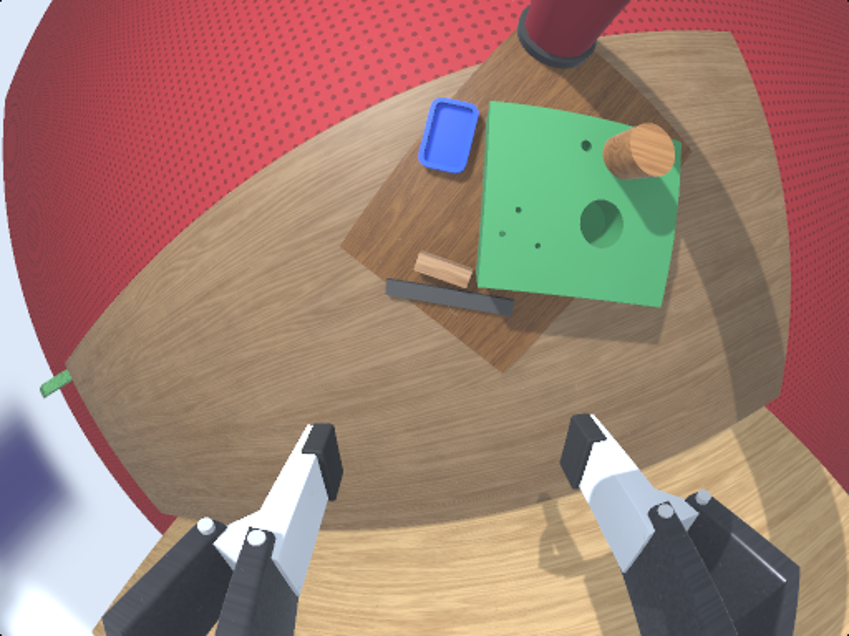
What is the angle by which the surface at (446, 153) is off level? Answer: 0°.
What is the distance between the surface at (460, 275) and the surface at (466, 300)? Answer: 3.4 cm.
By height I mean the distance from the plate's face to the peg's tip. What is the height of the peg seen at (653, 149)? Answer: 5.6 cm.
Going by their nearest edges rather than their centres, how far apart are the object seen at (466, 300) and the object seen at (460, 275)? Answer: 0.7 cm.
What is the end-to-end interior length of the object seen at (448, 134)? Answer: 7.0 cm.
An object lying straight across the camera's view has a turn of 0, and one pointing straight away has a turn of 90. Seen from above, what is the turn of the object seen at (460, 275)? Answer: 18°.
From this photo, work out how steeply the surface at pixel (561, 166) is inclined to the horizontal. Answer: 0°.
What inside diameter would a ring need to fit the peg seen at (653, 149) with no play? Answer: 4.2 cm.
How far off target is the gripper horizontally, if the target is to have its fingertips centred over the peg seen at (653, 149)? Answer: 19.9 cm.
